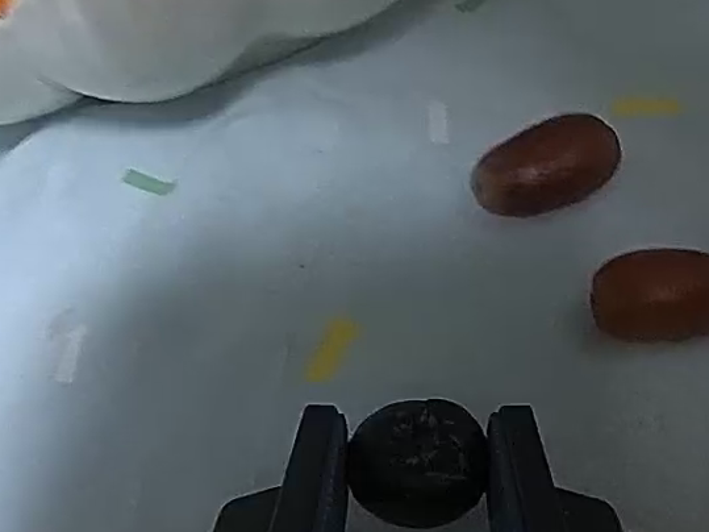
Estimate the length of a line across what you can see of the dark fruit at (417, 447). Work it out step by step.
True size: about 2.0 cm
Edges: (417, 399), (417, 528)
Size in pixels = 528 - 399 = 129 px
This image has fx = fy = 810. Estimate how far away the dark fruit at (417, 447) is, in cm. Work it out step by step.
Depth = focal length * true size / size in pixels = 810 * 2.0 / 129 = 12.6 cm
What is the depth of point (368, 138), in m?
0.190
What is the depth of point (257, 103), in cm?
20.3
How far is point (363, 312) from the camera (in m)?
0.159
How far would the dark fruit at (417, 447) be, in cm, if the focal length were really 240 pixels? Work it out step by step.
Depth = focal length * true size / size in pixels = 240 * 2.0 / 129 = 3.7 cm
